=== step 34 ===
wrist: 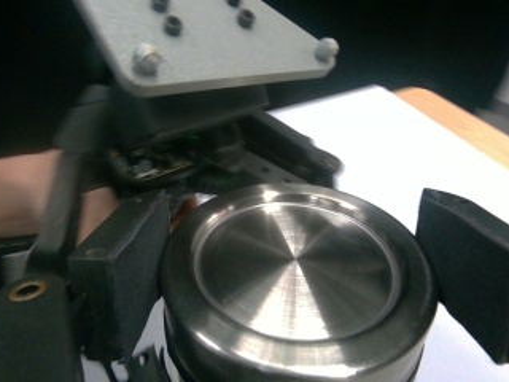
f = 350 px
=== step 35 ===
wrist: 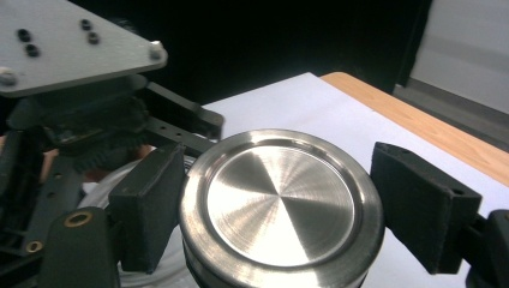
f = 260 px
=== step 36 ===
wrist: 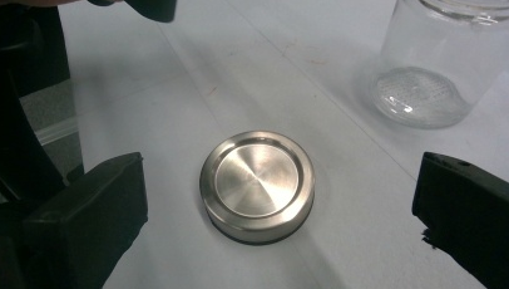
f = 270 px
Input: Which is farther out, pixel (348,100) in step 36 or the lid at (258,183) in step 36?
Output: Pixel (348,100) in step 36.
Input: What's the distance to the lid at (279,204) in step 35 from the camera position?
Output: 8.3 centimetres.
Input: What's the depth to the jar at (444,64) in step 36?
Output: 16.8 centimetres.
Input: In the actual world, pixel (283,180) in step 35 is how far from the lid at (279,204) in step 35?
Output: 0.9 centimetres.
